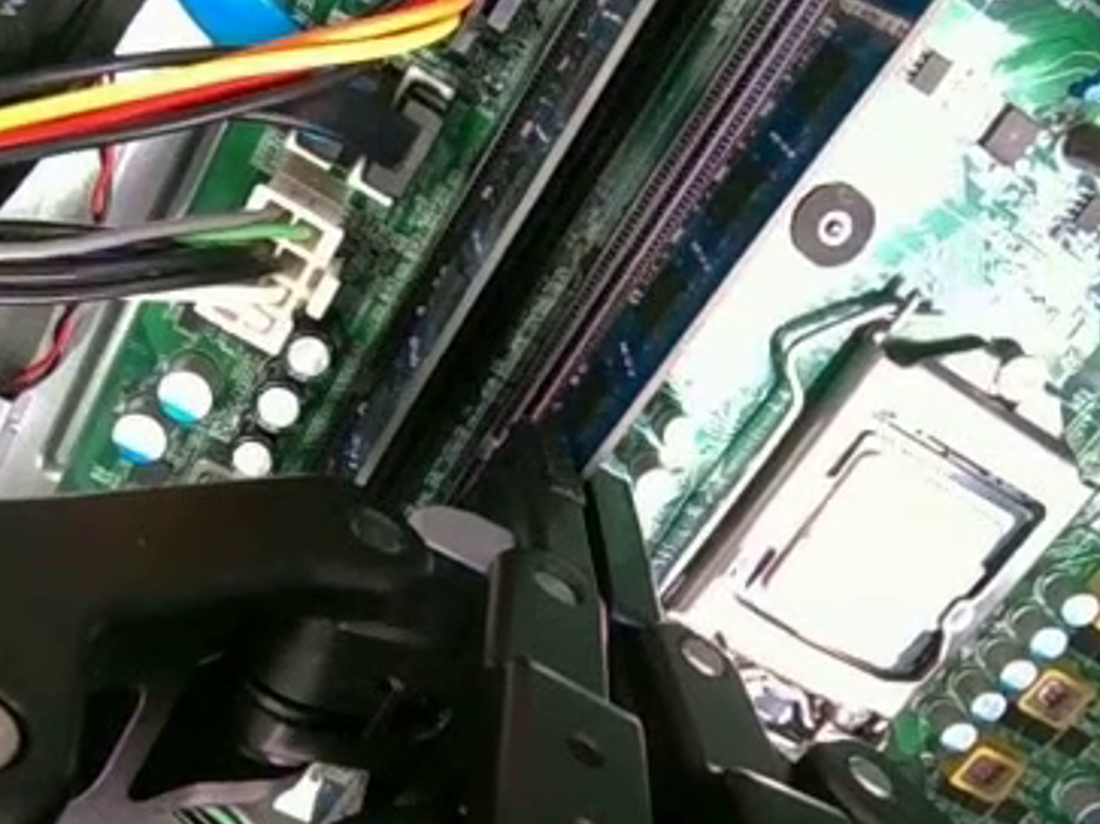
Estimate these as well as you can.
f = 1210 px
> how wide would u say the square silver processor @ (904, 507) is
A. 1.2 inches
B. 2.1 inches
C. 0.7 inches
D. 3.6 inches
B
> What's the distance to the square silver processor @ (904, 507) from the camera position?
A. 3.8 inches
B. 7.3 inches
B
